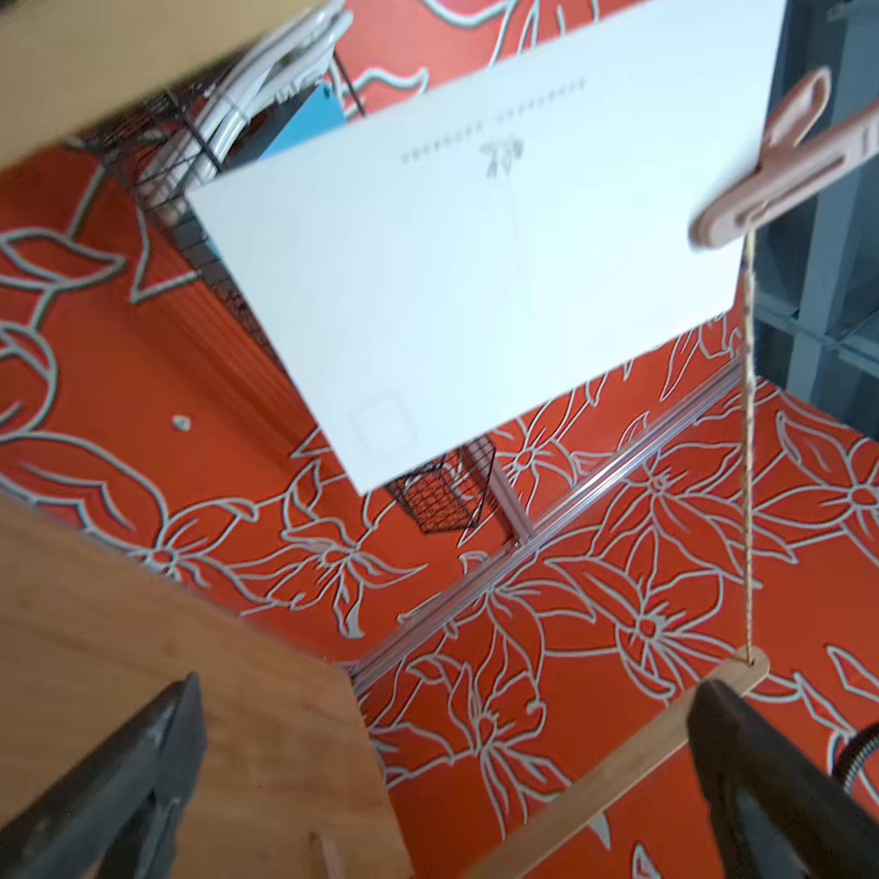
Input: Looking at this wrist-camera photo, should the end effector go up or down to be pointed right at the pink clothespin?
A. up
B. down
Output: A
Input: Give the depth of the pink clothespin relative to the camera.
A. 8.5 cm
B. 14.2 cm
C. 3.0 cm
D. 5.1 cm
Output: B
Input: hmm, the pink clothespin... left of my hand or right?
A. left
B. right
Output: B
